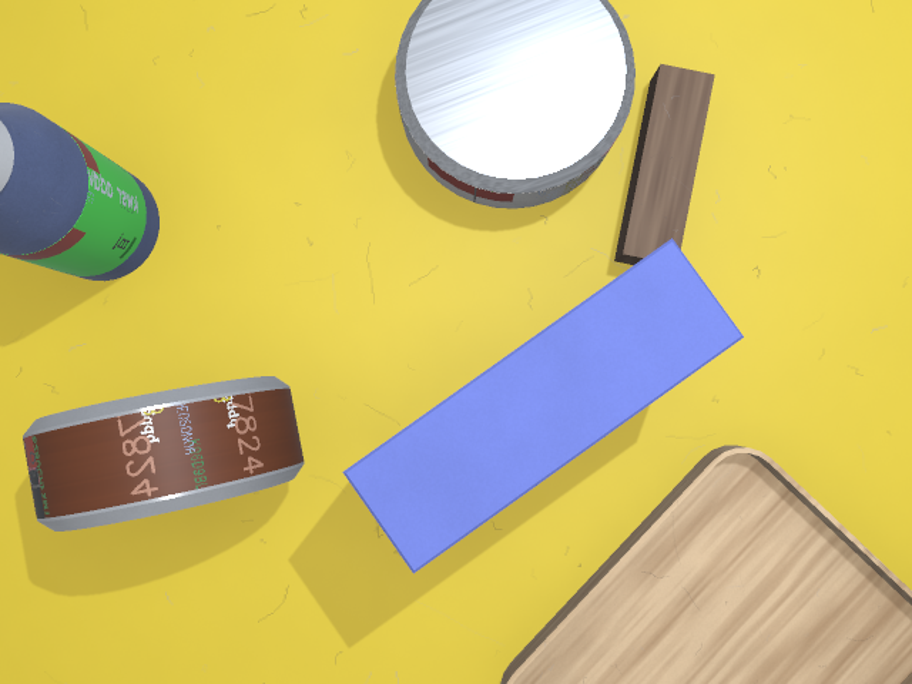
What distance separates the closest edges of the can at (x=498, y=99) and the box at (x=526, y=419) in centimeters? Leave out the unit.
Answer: 3.7
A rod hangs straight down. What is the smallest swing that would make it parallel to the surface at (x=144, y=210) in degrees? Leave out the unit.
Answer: 1
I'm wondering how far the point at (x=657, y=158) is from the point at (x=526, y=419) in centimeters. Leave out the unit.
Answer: 12.9
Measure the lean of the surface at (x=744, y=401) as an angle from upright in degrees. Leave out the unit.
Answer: 90
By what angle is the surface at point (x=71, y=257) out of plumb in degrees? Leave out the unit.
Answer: 0
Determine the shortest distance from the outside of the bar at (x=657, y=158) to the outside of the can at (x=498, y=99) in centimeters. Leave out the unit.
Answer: 0.9
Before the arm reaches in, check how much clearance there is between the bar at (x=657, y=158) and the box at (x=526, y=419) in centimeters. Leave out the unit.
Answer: 0.6
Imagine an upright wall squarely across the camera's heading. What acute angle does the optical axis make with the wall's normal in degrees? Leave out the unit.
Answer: 87
